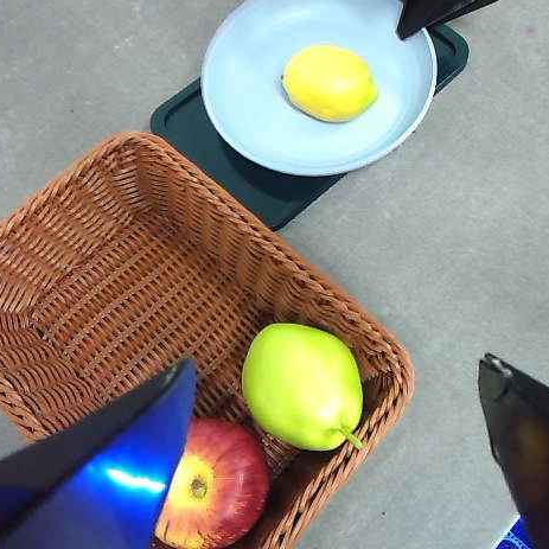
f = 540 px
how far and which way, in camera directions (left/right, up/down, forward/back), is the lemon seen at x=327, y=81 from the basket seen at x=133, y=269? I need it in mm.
right 154; up 154; forward 10
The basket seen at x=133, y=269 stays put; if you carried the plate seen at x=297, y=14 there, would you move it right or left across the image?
left
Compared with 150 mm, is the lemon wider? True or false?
False
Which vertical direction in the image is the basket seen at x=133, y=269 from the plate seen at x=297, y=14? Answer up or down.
down
